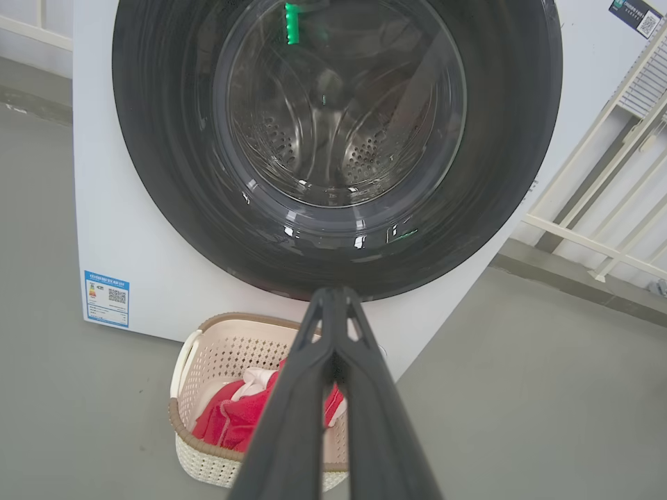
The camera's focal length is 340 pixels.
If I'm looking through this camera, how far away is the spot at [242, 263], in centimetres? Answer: 48.4 cm.
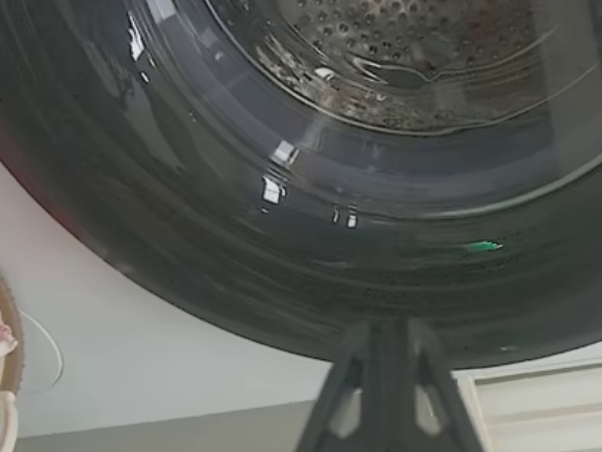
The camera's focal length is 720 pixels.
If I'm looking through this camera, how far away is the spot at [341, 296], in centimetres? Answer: 47.0 cm.
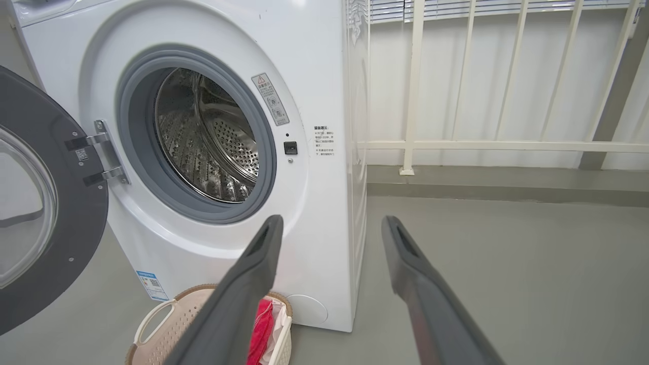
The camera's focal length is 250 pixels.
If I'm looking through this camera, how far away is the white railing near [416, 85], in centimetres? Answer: 114.7 cm.
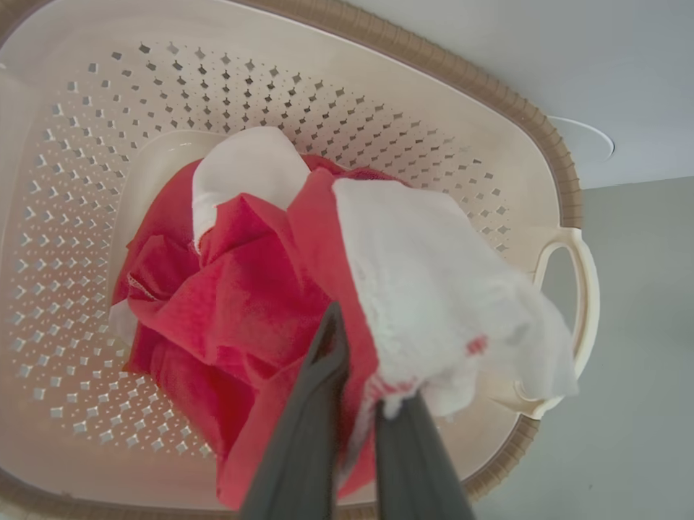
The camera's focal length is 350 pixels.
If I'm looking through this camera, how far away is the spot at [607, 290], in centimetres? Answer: 49.5 cm.
